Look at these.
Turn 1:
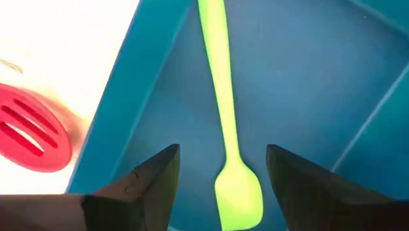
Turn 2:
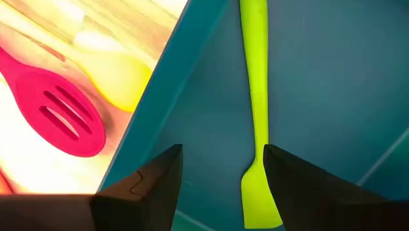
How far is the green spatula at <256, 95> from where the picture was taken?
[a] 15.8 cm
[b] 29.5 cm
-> a
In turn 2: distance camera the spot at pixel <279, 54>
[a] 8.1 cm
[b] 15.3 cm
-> b
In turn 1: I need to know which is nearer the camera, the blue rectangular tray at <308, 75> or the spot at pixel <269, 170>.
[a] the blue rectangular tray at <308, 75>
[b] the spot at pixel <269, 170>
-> b
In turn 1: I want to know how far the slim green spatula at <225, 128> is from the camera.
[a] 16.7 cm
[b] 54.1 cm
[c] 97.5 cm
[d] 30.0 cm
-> a
